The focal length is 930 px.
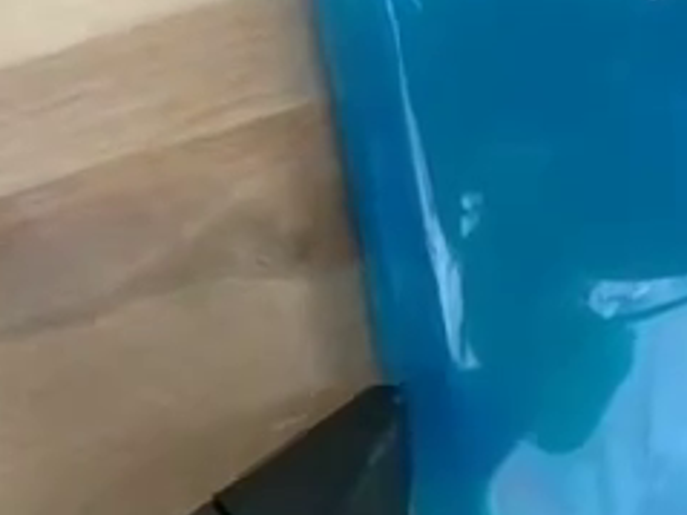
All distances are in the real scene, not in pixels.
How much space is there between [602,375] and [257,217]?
5.7cm

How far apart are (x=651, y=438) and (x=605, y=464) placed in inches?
0.41

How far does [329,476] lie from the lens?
8.1 cm

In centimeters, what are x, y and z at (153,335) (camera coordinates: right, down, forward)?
(-1.6, 0.7, 8.2)

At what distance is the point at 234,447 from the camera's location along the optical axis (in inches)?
3.43

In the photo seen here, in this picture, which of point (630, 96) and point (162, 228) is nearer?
point (162, 228)

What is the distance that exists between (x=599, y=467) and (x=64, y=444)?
7.2 centimetres

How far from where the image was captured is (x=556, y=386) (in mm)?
117

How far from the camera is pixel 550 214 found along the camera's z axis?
11.6 cm

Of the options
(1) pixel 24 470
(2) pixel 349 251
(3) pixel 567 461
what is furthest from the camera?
(3) pixel 567 461

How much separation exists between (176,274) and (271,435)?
18 mm

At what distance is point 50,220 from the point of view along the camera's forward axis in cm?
7.7

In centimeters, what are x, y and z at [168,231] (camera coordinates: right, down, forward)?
(-1.4, -0.2, 8.3)

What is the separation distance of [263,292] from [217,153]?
0.013 m

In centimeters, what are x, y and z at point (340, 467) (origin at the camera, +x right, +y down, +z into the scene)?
(0.0, 1.8, 8.3)

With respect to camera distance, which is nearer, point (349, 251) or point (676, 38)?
point (349, 251)

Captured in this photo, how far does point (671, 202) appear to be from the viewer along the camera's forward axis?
5.07 inches

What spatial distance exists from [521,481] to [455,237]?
32mm

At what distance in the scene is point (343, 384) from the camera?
96 millimetres

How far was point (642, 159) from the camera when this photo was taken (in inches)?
4.90

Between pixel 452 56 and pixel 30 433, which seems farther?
pixel 452 56

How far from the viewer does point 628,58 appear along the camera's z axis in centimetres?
12.2

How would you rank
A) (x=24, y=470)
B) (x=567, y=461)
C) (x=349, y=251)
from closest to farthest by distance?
1. (x=24, y=470)
2. (x=349, y=251)
3. (x=567, y=461)
